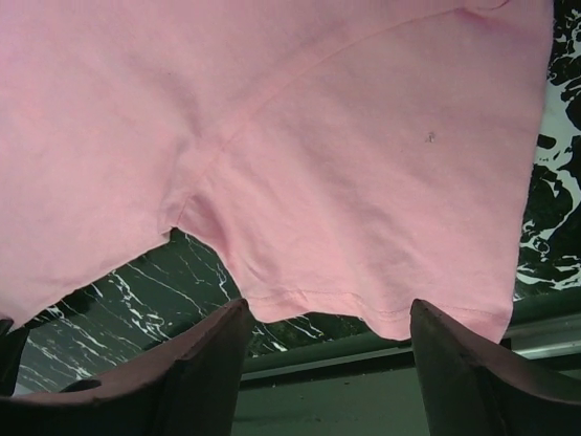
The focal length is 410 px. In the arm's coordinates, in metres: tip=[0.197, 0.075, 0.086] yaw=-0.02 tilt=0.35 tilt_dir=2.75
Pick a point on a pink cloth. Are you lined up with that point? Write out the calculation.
Pink cloth: pixel (343, 144)
Where the gripper would land: (378, 195)
Error right in the picture ≈ -0.018 m
Error up in the picture ≈ 0.026 m
Picture right, in the arm's axes = (cos(yaw), sin(yaw)) = (cos(-0.02), sin(-0.02)) = (1.000, -0.020)
Picture up, in the arm's axes = (-sin(yaw), cos(yaw)) = (0.020, 1.000)
Move = error right · picture right + error up · picture up = -0.018 · (1.000, -0.020) + 0.026 · (0.020, 1.000) = (-0.017, 0.026) m
Goal = tip + move = (0.197, 0.075) + (-0.017, 0.026) = (0.180, 0.101) m
Distance to move = √((-0.017)² + 0.026²) = 0.031 m
Lined up (within 0.02 m)? 0.031 ≥ 0.02, so no
